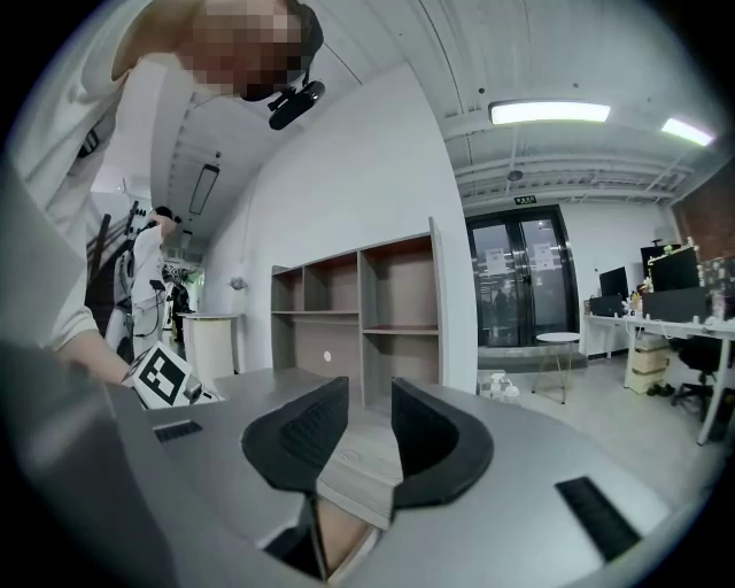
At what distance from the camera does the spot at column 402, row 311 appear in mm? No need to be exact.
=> Roughly 630mm
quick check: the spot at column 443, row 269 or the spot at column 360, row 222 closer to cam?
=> The spot at column 443, row 269
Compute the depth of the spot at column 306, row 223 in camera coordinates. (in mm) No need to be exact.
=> Roughly 1002mm
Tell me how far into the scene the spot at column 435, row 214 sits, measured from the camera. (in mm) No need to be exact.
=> Roughly 588mm
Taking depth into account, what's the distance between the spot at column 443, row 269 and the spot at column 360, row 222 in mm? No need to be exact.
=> Roughly 449mm
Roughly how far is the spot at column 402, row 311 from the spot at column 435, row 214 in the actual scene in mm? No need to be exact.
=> Roughly 387mm
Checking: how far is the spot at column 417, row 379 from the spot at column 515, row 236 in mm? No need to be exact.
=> Roughly 3448mm
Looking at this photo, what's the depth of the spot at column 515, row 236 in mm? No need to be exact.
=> Roughly 2529mm
